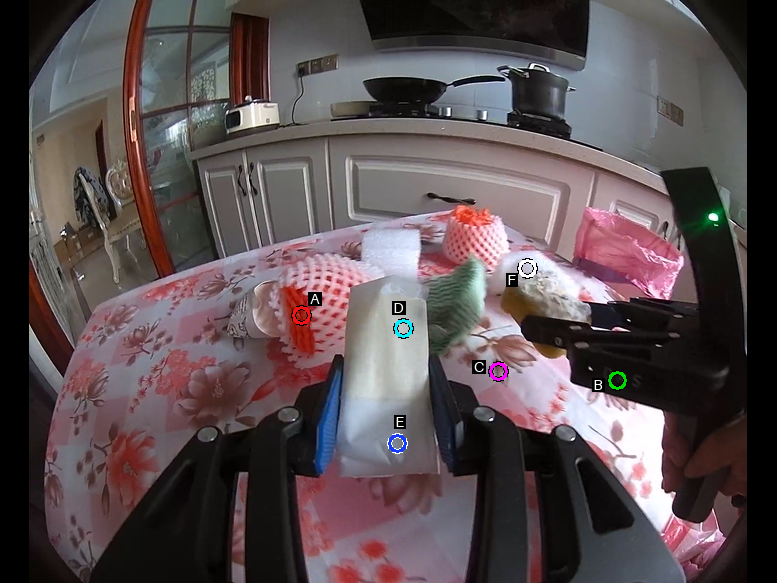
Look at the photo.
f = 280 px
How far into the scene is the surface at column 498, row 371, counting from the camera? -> 22.3 cm
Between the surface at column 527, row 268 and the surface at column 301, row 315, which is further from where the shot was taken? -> the surface at column 527, row 268
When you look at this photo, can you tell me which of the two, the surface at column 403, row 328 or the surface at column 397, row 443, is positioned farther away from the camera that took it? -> the surface at column 403, row 328
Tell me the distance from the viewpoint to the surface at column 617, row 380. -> 8.7 cm
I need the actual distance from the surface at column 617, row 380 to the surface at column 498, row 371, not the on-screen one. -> 14.0 cm
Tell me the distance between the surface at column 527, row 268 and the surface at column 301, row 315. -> 23.6 cm
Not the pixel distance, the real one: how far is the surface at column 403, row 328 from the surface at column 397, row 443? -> 4.9 cm
